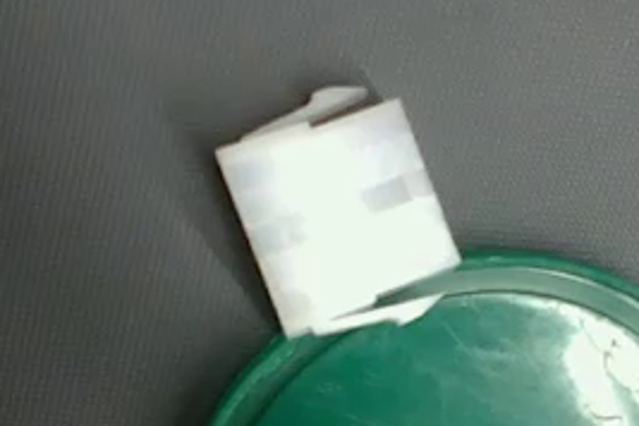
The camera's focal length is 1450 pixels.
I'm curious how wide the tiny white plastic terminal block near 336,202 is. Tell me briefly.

Maybe 24 mm.

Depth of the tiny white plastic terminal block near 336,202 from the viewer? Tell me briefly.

Depth: 185 mm.

